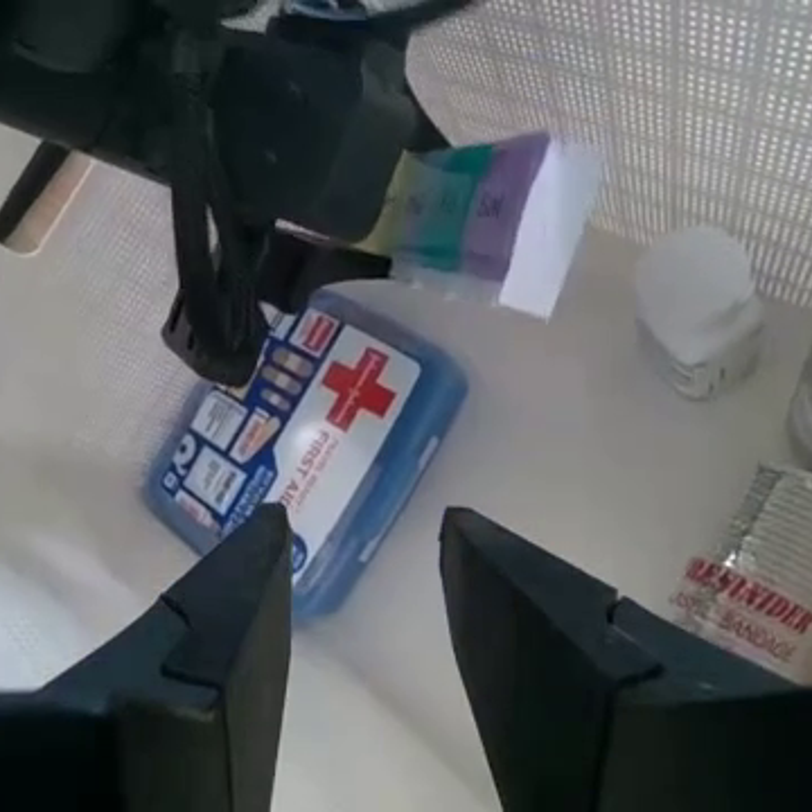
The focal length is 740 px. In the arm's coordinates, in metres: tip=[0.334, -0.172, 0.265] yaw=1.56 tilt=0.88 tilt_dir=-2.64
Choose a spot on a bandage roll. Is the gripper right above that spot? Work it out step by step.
Bandage roll: at (756, 574)
Where the gripper would land: (637, 642)
Offset right in the picture ≈ 0.051 m
Offset up in the picture ≈ 0.021 m
Picture right, in the arm's axes = (cos(yaw), sin(yaw)) = (cos(1.56), sin(1.56)) = (0.011, 1.000)
Picture up, in the arm's axes = (-sin(yaw), cos(yaw)) = (-1.000, 0.011)
Move = offset right · picture right + offset up · picture up = 0.051 · (0.011, 1.000) + 0.021 · (-1.000, 0.011) = (-0.020, 0.051) m
Target = tip + move = (0.334, -0.172) + (-0.020, 0.051) = (0.314, -0.121) m
Distance to move = √((-0.020)² + 0.051²) = 0.055 m
Lined up (within 0.02 m)? 0.055 ≥ 0.02, so no
